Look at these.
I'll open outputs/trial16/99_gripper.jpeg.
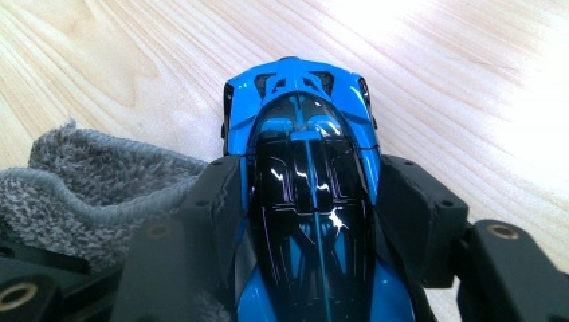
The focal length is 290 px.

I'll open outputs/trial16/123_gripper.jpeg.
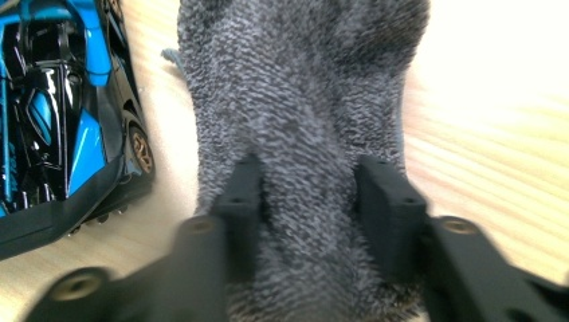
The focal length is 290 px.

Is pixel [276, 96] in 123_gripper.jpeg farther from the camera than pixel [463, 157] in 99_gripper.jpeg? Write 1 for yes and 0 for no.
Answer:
0
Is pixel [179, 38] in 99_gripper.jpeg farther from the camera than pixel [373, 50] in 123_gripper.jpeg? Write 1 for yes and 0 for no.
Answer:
1
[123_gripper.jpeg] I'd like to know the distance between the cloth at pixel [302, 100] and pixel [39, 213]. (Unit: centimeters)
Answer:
8.6 centimeters
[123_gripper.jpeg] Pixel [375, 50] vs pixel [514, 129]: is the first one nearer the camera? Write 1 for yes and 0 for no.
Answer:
1
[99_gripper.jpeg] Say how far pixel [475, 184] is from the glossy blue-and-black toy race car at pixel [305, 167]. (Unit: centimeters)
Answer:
9.8 centimeters
